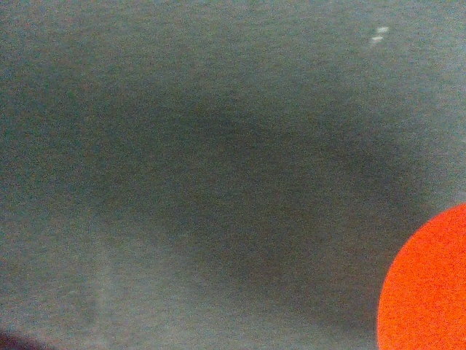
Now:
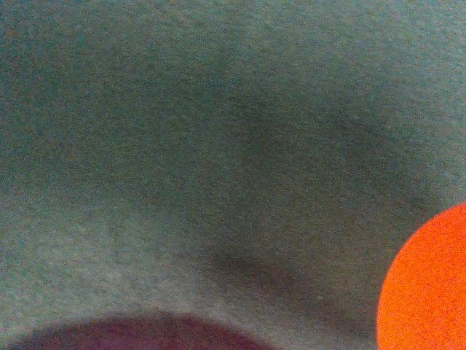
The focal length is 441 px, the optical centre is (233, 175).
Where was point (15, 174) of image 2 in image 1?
out of view
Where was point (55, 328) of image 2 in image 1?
out of view
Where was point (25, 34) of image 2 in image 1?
out of view
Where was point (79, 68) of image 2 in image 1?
out of view
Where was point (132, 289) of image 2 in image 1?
out of view
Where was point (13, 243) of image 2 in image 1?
out of view
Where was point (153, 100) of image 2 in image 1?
out of view
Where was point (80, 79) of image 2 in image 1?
out of view
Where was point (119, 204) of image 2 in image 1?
out of view
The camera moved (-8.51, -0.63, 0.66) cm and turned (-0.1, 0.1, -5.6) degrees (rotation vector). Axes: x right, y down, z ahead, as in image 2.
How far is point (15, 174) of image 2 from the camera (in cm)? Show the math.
In image 1: out of view, so can't triangulate
Depth by eye ≈ 14.6 cm
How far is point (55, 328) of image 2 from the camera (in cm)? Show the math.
In image 1: out of view, so can't triangulate
Depth by eye ≈ 14.5 cm
